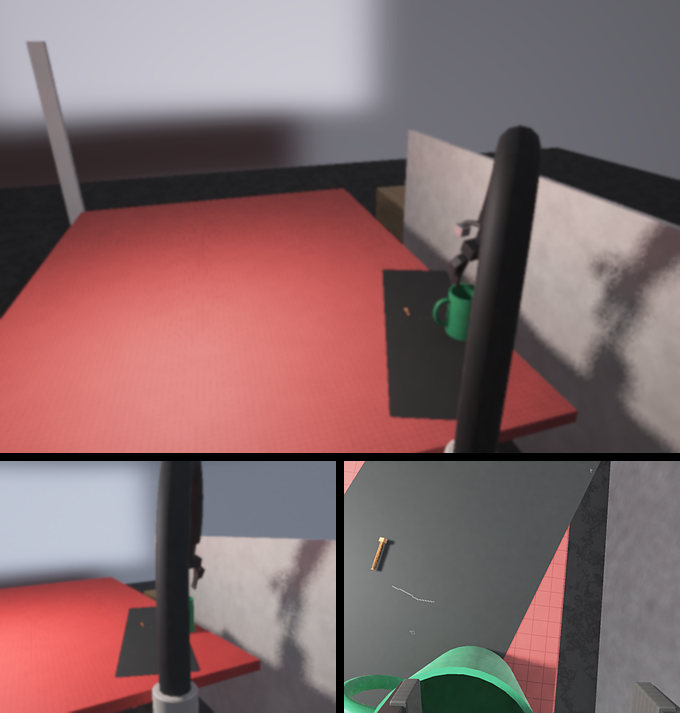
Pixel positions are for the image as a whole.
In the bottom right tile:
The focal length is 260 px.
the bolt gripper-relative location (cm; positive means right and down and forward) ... (-12, -5, 14)
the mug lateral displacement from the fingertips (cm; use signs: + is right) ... -5
